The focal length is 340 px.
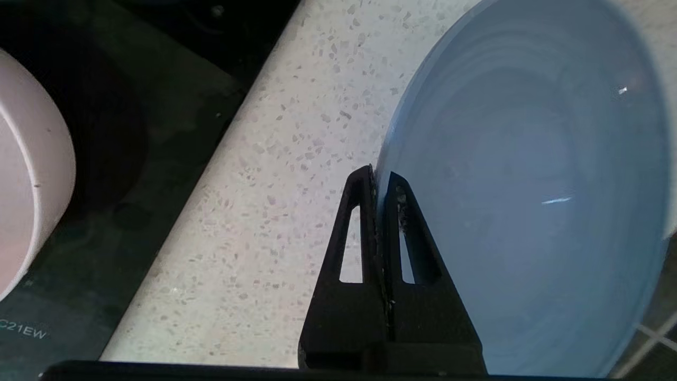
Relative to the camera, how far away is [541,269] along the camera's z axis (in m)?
0.200

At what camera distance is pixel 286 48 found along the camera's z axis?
152 mm

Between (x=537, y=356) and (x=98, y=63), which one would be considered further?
(x=537, y=356)

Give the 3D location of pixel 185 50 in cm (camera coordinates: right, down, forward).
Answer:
(-6.4, -6.1, 14.3)

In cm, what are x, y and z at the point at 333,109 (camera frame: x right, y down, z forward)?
(-0.3, -4.1, 16.5)

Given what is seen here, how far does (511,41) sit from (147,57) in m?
0.156

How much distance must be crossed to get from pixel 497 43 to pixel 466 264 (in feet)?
0.354

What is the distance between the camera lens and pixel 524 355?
0.188 m

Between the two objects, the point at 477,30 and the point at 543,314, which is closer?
the point at 477,30

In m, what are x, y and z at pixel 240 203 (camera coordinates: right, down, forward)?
(-0.049, 0.004, 0.171)

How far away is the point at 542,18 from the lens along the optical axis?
15.4 cm

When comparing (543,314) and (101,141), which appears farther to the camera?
(543,314)

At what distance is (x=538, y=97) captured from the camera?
0.171 metres

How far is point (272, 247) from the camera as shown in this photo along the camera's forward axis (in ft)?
0.597

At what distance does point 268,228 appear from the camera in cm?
17.8

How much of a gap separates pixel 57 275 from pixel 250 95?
12.6 centimetres

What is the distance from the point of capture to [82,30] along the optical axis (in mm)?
133

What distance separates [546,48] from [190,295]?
0.214m

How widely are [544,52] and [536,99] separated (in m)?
0.022

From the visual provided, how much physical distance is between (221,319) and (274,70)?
0.441 ft

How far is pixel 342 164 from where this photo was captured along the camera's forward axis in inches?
6.87
